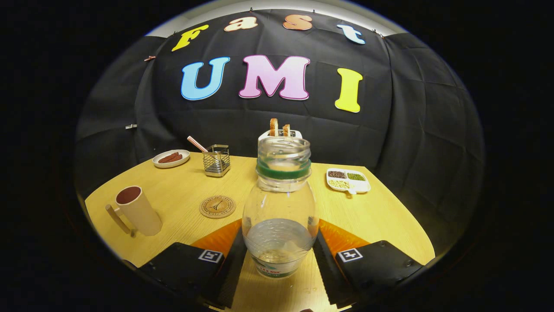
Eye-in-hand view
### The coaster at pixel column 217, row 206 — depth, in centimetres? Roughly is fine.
I'd say 27 centimetres.

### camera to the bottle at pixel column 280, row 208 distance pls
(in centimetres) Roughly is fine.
That's 9 centimetres.

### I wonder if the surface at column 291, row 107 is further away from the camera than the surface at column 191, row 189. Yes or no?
Yes

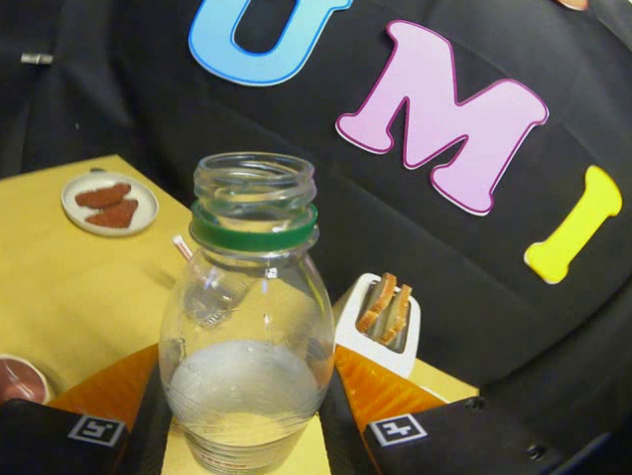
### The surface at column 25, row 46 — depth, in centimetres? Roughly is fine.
I'd say 49 centimetres.

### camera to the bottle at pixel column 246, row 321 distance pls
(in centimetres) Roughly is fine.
That's 9 centimetres.

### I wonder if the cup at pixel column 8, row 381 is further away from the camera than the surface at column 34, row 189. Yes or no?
No

